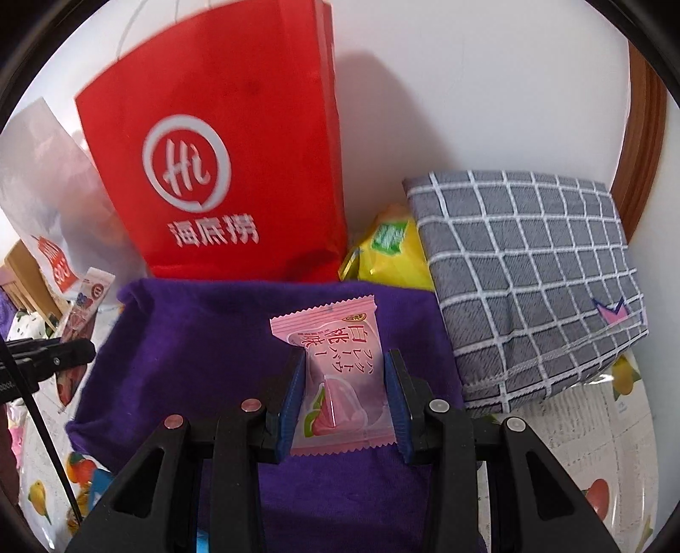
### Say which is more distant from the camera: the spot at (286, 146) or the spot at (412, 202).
The spot at (412, 202) is farther.

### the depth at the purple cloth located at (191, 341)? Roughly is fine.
Approximately 9 inches.

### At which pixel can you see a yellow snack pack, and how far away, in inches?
(391, 252), 9 inches

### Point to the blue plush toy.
I can't tell, because I don't see any blue plush toy.

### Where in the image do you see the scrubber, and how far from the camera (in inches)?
No scrubber in view, so I can't say.

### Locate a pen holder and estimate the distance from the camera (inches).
This photo doesn't show any pen holder.

